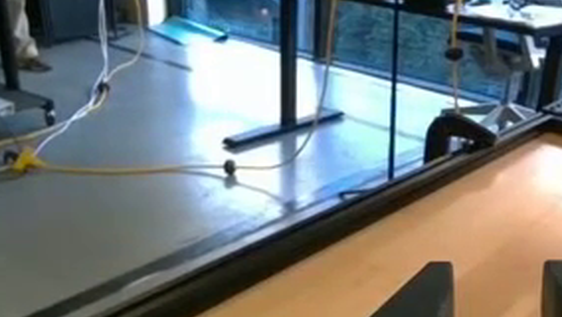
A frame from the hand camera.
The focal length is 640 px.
Prompt: In this image, which is closer: pixel (97, 8) or pixel (285, 129)?
Response: Pixel (285, 129)

Prompt: From the camera's point of view, which is nearer: pixel (367, 121) or pixel (157, 167)?
Response: Pixel (157, 167)

Prompt: Between pixel (212, 4) and pixel (285, 129), how far is it in feet?
Response: 5.9 ft

